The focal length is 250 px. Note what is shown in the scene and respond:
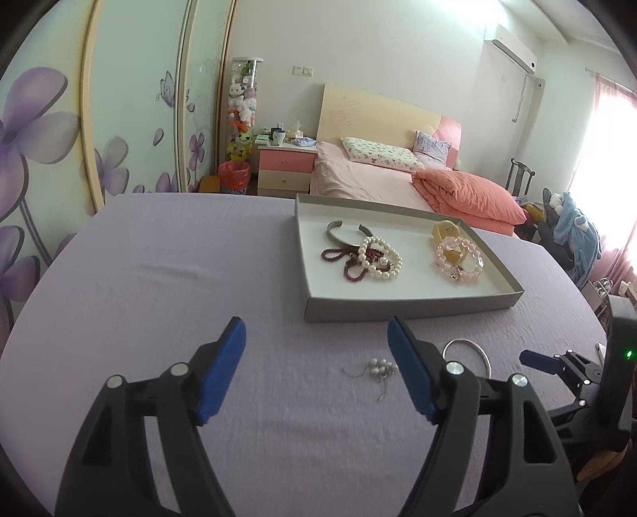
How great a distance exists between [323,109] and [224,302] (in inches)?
81.96

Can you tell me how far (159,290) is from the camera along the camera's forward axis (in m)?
0.22

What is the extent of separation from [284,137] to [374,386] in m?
2.04

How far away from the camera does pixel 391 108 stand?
1852mm

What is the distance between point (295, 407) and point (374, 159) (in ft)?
6.03

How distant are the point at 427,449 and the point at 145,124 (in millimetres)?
1278

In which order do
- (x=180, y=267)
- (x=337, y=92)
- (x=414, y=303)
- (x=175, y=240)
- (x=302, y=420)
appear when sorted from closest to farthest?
(x=302, y=420)
(x=414, y=303)
(x=180, y=267)
(x=175, y=240)
(x=337, y=92)

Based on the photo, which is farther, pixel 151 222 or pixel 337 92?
pixel 337 92

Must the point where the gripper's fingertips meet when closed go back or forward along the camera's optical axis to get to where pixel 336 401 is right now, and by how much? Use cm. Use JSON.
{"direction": "forward", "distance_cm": 3.7}

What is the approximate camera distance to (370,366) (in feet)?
0.65

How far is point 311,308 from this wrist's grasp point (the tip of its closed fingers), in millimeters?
81

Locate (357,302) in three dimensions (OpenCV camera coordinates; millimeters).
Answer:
(35, 37, 211)

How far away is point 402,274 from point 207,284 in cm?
23.5

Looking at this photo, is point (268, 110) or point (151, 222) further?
point (268, 110)

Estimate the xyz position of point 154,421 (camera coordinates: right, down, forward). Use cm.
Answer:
(-12.1, 12.0, 12.1)

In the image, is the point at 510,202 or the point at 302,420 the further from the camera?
the point at 510,202

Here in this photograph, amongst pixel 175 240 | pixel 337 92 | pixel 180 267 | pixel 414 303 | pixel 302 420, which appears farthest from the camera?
pixel 337 92

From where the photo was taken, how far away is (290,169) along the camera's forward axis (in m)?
1.86

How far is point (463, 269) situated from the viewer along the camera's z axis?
1.087 ft

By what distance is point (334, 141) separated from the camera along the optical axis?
2.00 m

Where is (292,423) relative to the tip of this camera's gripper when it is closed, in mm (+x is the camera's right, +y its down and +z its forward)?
(-18, 85, 18)

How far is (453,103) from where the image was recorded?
6.103ft

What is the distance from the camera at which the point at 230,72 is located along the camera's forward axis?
4.790ft

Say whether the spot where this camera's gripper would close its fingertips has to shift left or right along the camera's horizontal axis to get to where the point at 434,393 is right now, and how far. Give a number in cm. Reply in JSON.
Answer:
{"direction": "right", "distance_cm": 3.9}

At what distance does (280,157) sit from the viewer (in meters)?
1.79

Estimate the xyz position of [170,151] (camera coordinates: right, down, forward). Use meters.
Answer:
(-0.810, -0.598, 1.078)
